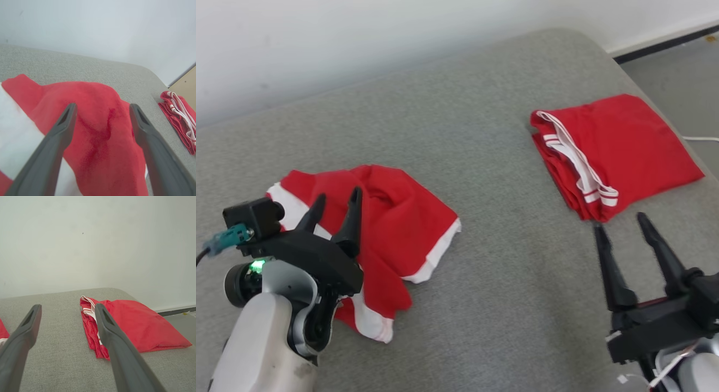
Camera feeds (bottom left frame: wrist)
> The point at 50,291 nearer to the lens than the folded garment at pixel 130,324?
No.
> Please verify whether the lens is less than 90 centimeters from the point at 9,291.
Yes.
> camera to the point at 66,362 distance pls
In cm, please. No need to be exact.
23
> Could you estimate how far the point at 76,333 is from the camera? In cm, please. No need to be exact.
29
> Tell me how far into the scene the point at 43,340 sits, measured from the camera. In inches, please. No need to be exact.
10
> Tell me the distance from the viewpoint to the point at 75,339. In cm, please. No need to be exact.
28
